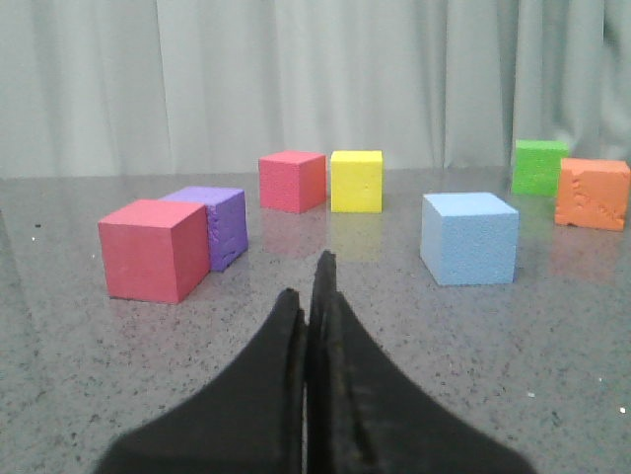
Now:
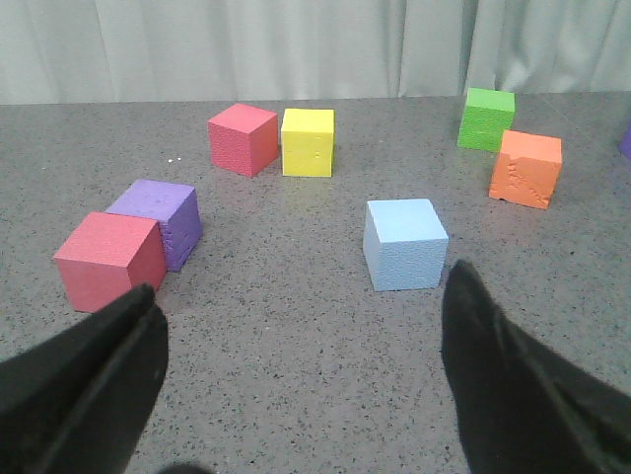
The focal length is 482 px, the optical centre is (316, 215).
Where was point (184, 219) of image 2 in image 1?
[232, 216]
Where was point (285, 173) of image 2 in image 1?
[334, 209]
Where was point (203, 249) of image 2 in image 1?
[248, 257]
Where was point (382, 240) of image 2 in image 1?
[443, 214]
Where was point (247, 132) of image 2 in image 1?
[297, 163]
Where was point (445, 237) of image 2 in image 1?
[514, 212]
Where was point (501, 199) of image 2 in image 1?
[570, 225]
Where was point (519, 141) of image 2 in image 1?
[579, 162]
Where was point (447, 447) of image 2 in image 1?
[554, 413]
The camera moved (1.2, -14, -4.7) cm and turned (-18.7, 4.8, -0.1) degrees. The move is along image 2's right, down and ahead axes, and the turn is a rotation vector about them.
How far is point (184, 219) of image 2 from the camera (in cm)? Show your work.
In image 1: (232, 216)
Lens distortion: small
Without the rotation = (232, 216) rotated by (18.7, -4.8, 0.1) degrees = (184, 51)
Shift in y = 51 - 219 = -168 px
Pixels from centre = 51 - 215 = -164 px
Depth = (focal length * move down - pixels from centre * move ahead) / shift = (482 * (-14) - (-164) * (-4.7)) / (-168) = (-6748 - 770.8) / (-168) = -7518.8 / (-168) = 44.8 cm
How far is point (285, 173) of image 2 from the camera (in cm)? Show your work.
In image 1: (334, 209)
Lens distortion: small
Without the rotation = (334, 209) rotated by (18.7, -4.8, 0.1) degrees = (293, 45)
Shift in y = 45 - 173 = -128 px
Pixels from centre = 45 - 215 = -170 px
Depth = (focal length * move down - pixels from centre * move ahead) / shift = (482 * (-14) - (-170) * (-4.7)) / (-128) = (-6748 - 799) / (-128) = -7547 / (-128) = 59.0 cm
